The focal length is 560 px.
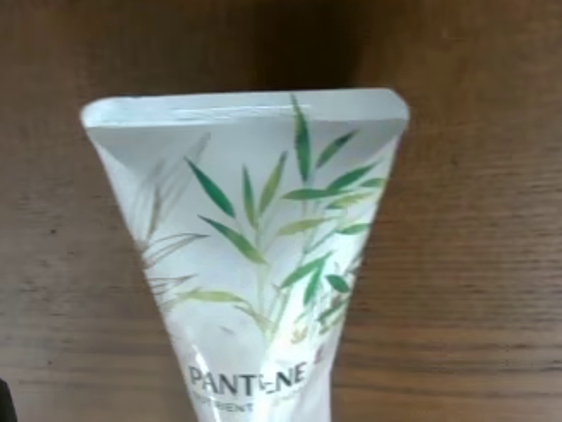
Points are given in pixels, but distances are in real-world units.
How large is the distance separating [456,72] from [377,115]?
0.030 meters

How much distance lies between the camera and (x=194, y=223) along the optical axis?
0.132 metres

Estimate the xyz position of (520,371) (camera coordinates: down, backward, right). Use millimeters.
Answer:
(51, -176, 76)

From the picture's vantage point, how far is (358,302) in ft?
0.592

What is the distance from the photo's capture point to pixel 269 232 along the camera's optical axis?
0.130 meters

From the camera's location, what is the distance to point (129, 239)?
0.194 meters

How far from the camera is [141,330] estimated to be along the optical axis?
212 millimetres

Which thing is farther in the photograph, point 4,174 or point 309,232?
point 4,174

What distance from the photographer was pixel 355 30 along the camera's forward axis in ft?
0.471

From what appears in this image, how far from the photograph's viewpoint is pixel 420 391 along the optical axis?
0.190 meters

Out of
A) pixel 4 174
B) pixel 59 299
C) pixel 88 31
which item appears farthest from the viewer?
pixel 59 299

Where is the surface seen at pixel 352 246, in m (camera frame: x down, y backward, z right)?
(0.008, -0.134, 0.017)

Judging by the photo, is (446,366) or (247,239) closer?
(247,239)

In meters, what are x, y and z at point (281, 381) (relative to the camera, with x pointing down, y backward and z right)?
(0.042, -0.137, 0.000)

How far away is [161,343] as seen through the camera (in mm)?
213

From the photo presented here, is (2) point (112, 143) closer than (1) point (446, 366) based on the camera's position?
Yes

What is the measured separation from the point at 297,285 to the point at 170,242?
0.105 feet

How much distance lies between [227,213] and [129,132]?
0.030m

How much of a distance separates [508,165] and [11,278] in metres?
0.185

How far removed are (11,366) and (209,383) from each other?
148 millimetres

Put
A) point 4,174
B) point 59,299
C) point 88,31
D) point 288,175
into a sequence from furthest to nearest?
point 59,299 → point 4,174 → point 88,31 → point 288,175

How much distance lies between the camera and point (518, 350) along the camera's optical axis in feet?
0.568

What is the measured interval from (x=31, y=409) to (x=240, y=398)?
161 millimetres
